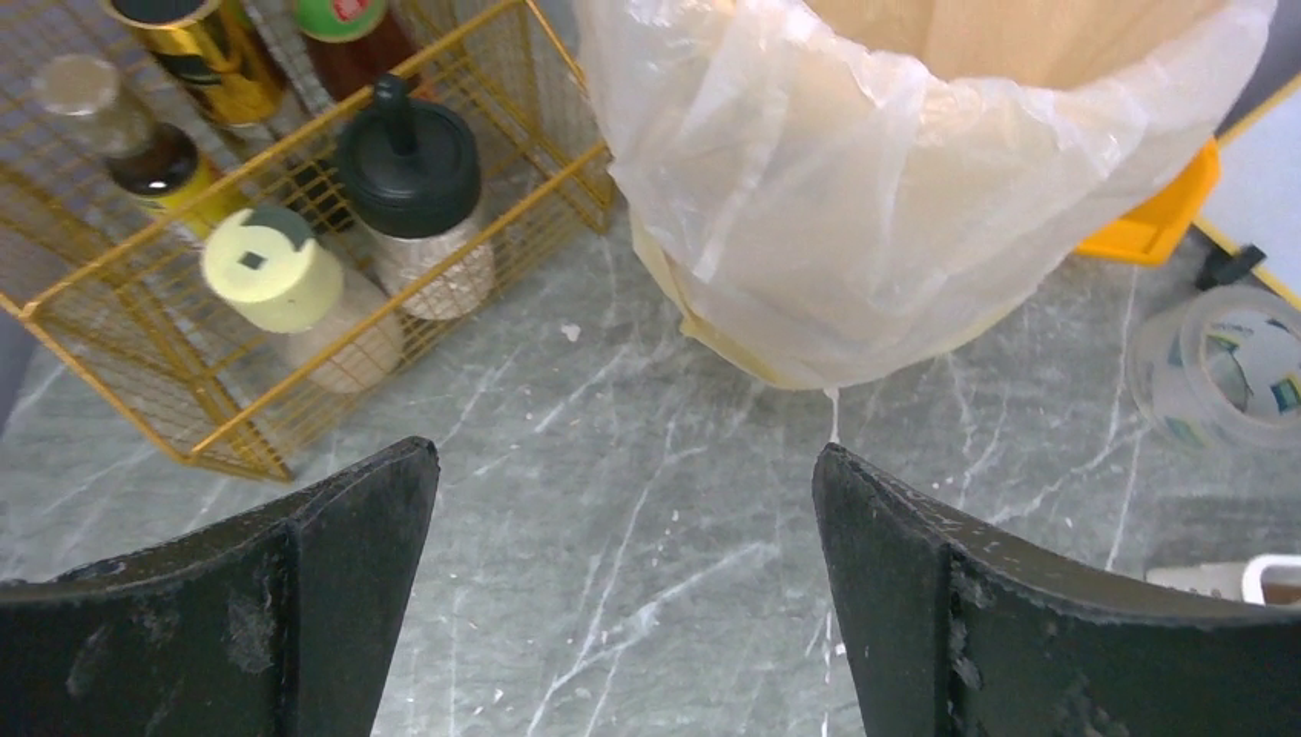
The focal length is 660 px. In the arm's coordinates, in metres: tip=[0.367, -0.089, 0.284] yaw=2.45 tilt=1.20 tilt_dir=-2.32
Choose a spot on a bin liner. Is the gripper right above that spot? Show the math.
Bin liner: pixel (878, 149)
Spot straight below the gripper: (583, 536)
Gap right in the image ≈ 0.085 m
Gap up in the image ≈ 0.108 m
Image right, in the arm's axes = (cos(yaw), sin(yaw)) = (cos(2.45), sin(2.45)) = (-0.770, 0.638)
Image up, in the arm's axes = (-sin(yaw), cos(yaw)) = (-0.638, -0.770)
Move = gap right × image right + gap up × image up = 0.085 × (-0.770, 0.638) + 0.108 × (-0.638, -0.770) = (-0.134, -0.029) m
New position = tip + move = (0.367, -0.089) + (-0.134, -0.029) = (0.233, -0.118) m
Length of the move = √((-0.134)² + (-0.029)²) = 0.137 m
Lined up (within 0.02 m)? 0.137 ≥ 0.02, so no
